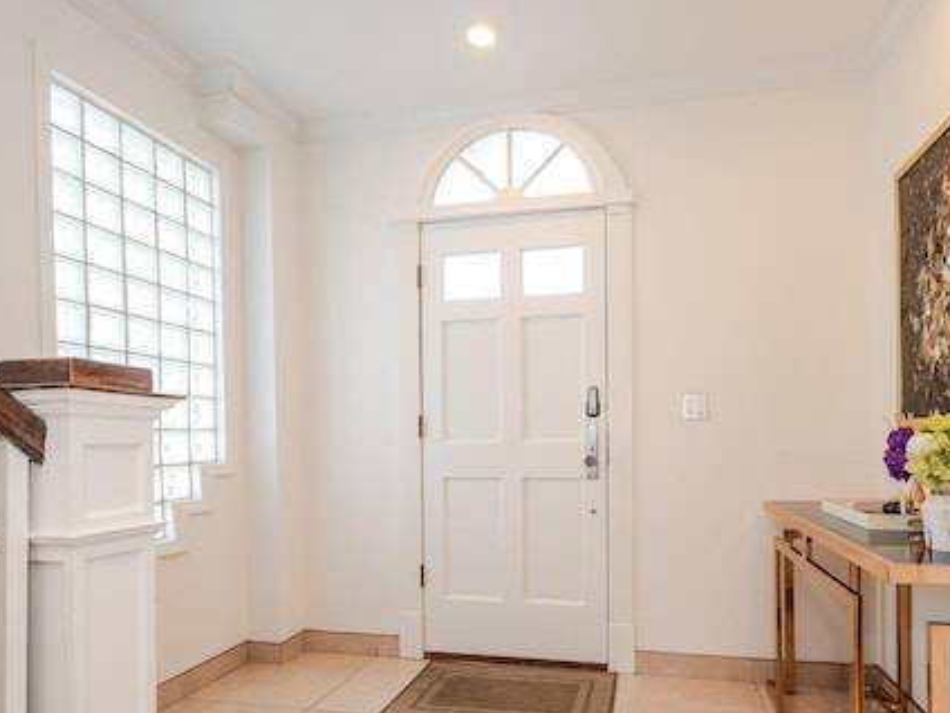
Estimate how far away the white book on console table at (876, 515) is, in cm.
153.7
